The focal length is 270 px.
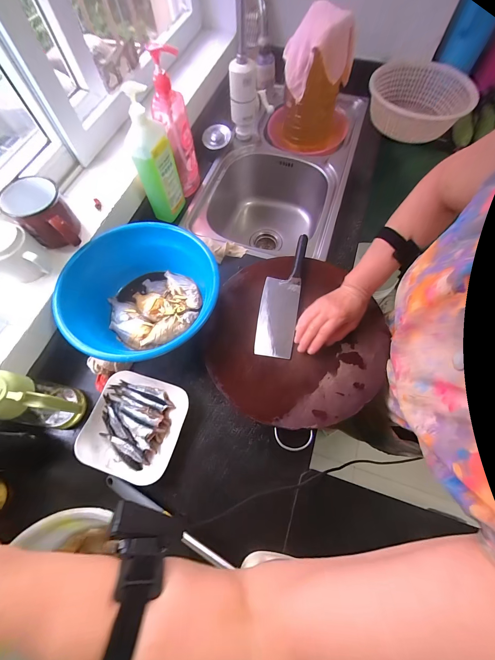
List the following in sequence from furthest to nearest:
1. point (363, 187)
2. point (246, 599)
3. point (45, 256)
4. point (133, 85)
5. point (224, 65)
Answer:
point (363, 187), point (224, 65), point (45, 256), point (133, 85), point (246, 599)

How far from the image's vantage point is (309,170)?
2.661 ft

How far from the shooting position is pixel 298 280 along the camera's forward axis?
0.568 metres

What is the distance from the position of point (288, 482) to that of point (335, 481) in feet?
0.272

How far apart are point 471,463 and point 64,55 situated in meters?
0.983

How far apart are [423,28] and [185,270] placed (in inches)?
38.94

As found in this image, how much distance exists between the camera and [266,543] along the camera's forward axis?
438 mm

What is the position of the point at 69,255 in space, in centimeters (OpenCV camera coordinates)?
(-35.2, -14.8, 53.2)

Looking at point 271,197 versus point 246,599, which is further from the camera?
point 271,197

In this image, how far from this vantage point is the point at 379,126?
782 millimetres

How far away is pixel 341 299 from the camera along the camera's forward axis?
0.490m

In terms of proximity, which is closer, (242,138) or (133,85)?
(133,85)

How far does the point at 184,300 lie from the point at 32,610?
47.7 cm

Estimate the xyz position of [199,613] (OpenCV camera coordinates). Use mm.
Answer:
(-36, 217, 205)

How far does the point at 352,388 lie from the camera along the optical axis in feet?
1.613

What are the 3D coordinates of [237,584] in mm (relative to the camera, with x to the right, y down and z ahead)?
(-8, 215, 227)

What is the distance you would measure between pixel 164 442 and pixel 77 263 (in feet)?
1.238

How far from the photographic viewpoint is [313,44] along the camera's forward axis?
0.623 metres

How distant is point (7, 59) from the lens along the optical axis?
0.450m

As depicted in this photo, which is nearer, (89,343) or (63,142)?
(89,343)

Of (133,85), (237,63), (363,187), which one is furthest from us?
(363,187)

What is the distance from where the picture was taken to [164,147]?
1.844 feet

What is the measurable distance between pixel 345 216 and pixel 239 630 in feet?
3.432
